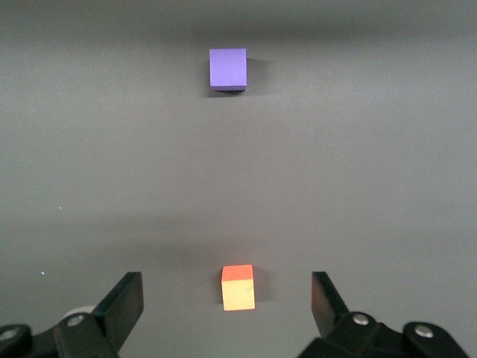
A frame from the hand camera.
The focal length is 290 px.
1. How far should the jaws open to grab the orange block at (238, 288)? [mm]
About 63 mm.
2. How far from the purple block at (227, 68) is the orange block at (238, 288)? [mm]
About 404 mm.
